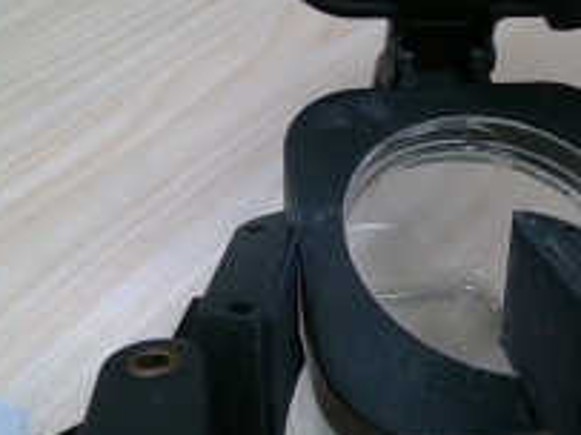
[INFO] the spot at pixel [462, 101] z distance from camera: 12.9 centimeters
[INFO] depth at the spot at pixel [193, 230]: 20.8 centimeters
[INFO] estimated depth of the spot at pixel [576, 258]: 7.9 centimeters
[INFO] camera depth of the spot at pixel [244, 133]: 23.5 centimeters
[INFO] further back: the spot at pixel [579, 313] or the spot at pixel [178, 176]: the spot at pixel [178, 176]
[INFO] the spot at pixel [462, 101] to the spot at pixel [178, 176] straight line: 11.9 centimeters
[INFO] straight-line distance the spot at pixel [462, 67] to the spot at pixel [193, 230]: 10.6 centimeters
